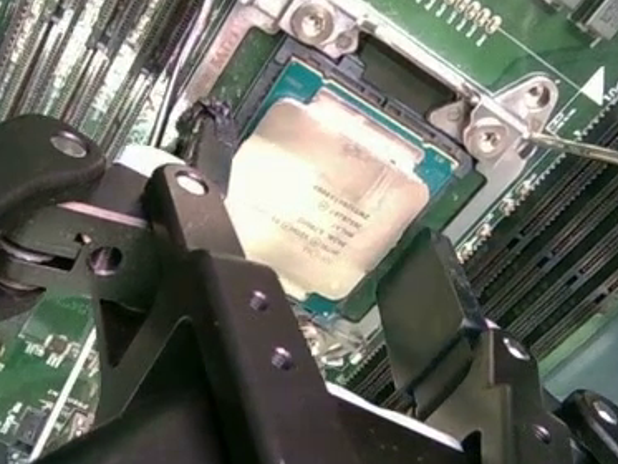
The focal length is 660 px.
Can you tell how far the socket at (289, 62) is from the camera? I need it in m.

0.139 m.

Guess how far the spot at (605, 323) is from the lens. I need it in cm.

18.2 cm.

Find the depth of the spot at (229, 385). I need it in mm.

74 mm.

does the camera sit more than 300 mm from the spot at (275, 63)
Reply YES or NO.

NO.

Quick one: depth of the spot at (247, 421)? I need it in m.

0.070 m.

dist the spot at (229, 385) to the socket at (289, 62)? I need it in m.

0.084 m.

